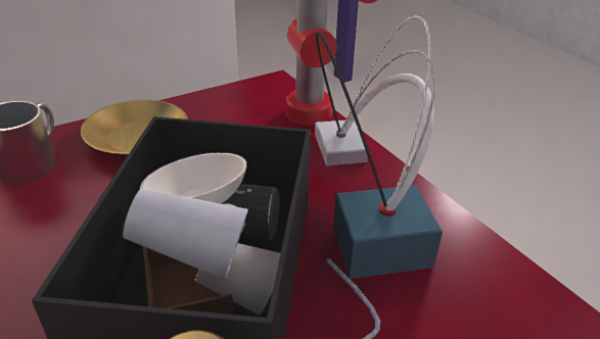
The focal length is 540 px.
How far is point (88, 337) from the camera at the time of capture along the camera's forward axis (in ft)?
1.591

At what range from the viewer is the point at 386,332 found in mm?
583

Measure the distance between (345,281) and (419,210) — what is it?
122 millimetres

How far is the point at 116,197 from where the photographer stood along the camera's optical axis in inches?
23.59

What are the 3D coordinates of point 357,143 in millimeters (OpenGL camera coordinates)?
(88, 40, -833)

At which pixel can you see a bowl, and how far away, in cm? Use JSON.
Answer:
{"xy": [199, 177], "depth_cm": 64.9}

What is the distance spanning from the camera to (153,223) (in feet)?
1.646

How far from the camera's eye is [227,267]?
1.648 ft

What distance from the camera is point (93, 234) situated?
55.4 cm

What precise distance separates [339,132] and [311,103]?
90mm

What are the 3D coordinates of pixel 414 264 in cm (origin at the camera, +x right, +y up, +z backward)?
(13.8, -11.5, -64.8)

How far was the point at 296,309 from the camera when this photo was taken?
606 millimetres

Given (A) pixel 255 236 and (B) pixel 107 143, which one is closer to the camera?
(A) pixel 255 236

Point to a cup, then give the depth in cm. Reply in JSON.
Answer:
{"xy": [186, 229], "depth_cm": 50.1}

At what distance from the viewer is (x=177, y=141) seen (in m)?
0.716

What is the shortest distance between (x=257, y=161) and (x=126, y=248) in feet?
0.634

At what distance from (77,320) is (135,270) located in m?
0.177
